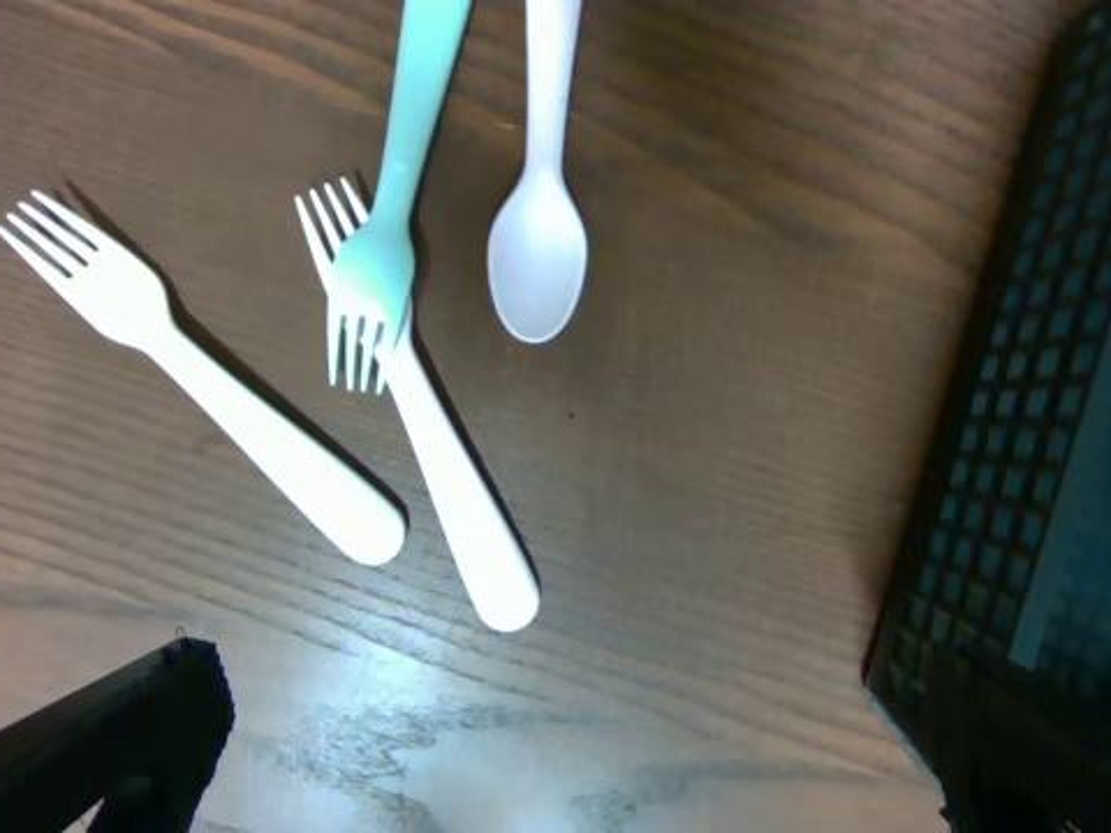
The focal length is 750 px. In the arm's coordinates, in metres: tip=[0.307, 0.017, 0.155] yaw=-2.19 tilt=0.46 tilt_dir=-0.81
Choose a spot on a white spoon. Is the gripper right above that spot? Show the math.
White spoon: pixel (540, 239)
Going straight down, the gripper lands at: (519, 513)
Offset right in the picture ~ 0.006 m
Offset up in the picture ~ 0.093 m
Picture right, in the arm's axes = (cos(yaw), sin(yaw)) = (cos(-2.19), sin(-2.19)) = (-0.580, -0.814)
Picture up, in the arm's axes = (-sin(yaw), cos(yaw)) = (0.814, -0.580)
Move = offset right * picture right + offset up * picture up = 0.006 * (-0.580, -0.814) + 0.093 * (0.814, -0.580) = (0.072, -0.059) m
New position = tip + move = (0.307, 0.017) + (0.072, -0.059) = (0.379, -0.042) m
Length of the move = sqrt(0.072**2 + (-0.059)**2) = 0.093 m
Lined up (within 0.02 m)? 0.093 >= 0.02, so no
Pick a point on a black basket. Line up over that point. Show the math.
Black basket: pixel (1084, 662)
Going straight down, the gripper lands at: (519, 513)
Offset right in the picture ~ 0.210 m
Offset up in the picture ~ -0.057 m
Picture right, in the arm's axes = (cos(yaw), sin(yaw)) = (cos(-2.19), sin(-2.19)) = (-0.580, -0.814)
Picture up, in the arm's axes = (-sin(yaw), cos(yaw)) = (0.814, -0.580)
Move = offset right * picture right + offset up * picture up = 0.210 * (-0.580, -0.814) + (-0.057) * (0.814, -0.580) = (-0.168, -0.138) m
New position = tip + move = (0.307, 0.017) + (-0.168, -0.138) = (0.139, -0.121) m
Length of the move = sqrt((-0.168)**2 + (-0.138)**2) = 0.217 m
Lined up already (within 0.02 m)? 0.217 >= 0.02, so no
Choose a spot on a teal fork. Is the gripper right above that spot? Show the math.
Teal fork: pixel (369, 290)
Going straight down, the gripper lands at: (519, 513)
Offset right in the picture ~ -0.049 m
Offset up in the picture ~ 0.074 m
Picture right, in the arm's axes = (cos(yaw), sin(yaw)) = (cos(-2.19), sin(-2.19)) = (-0.580, -0.814)
Picture up, in the arm's axes = (-sin(yaw), cos(yaw)) = (0.814, -0.580)
Move = offset right * picture right + offset up * picture up = -0.049 * (-0.580, -0.814) + 0.074 * (0.814, -0.580) = (0.089, -0.003) m
New position = tip + move = (0.307, 0.017) + (0.089, -0.003) = (0.396, 0.014) m
Length of the move = sqrt(0.089**2 + (-0.003)**2) = 0.089 m
Lined up (within 0.02 m)? 0.089 >= 0.02, so no
